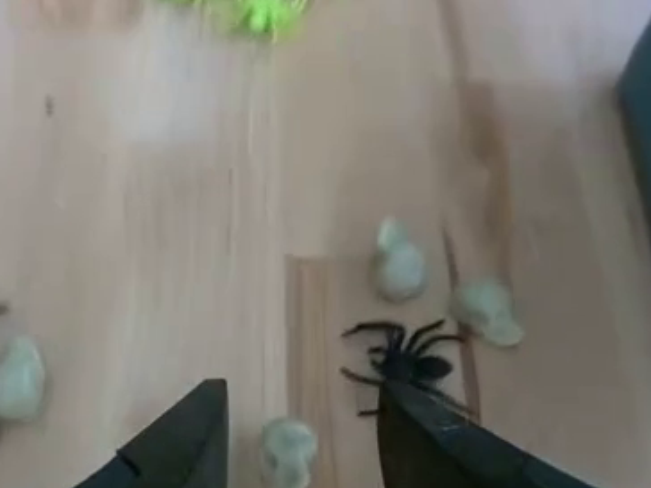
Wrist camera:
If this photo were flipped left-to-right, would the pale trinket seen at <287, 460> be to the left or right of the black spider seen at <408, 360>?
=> Right
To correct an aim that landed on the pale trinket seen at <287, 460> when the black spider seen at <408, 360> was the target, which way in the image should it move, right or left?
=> Right
